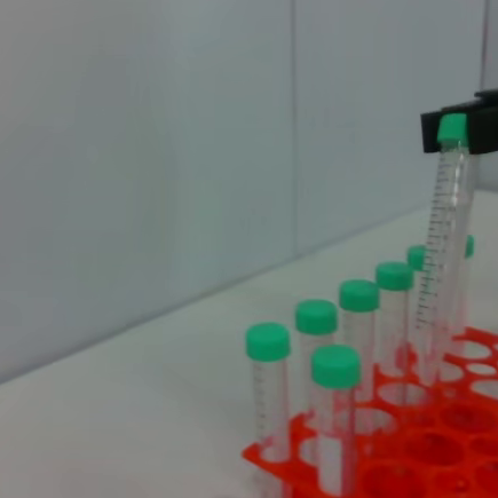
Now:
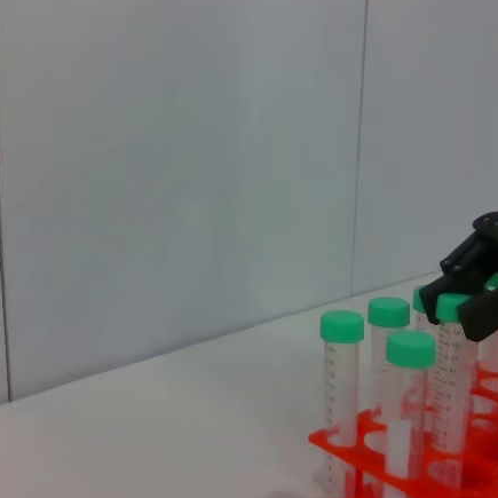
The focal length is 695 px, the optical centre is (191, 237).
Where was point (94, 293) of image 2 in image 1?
[25, 288]
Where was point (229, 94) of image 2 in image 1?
[153, 65]
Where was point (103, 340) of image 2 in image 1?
[40, 334]
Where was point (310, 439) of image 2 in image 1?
[244, 455]
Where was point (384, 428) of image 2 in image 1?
[316, 437]
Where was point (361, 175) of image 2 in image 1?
[298, 135]
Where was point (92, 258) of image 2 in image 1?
[19, 252]
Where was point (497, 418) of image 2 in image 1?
[430, 409]
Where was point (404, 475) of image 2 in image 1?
[336, 491]
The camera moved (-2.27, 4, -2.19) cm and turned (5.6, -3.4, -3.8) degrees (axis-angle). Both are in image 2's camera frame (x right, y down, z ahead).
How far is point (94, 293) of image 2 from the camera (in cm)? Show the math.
In image 1: (25, 288)
Lens distortion: small
Corrected for the turn = (25, 288) rotated by (-5.6, 3.4, 3.8) degrees = (61, 346)
Parallax in y = 346 - 293 = 53 px
Pixels from centre = 346 - 237 = 109 px
Depth = (focal length × move down - pixels from centre × move ahead) / parallax = (695 × 4 - 109 × (-2.19)) / 53 = (2780 - (-238.71)) / 53 = 3018.71 / 53 = 57.0 cm
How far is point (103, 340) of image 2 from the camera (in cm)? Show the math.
In image 1: (40, 334)
Lens distortion: small
Corrected for the turn = (40, 334) rotated by (-5.6, 3.4, 3.8) degrees = (72, 394)
Parallax in y = 394 - 340 = 54 px
Pixels from centre = 394 - 237 = 157 px
Depth = (focal length × move down - pixels from centre × move ahead) / parallax = (695 × 4 - 157 × (-2.19)) / 54 = (2780 - (-343.83)) / 54 = 3123.83 / 54 = 57.8 cm
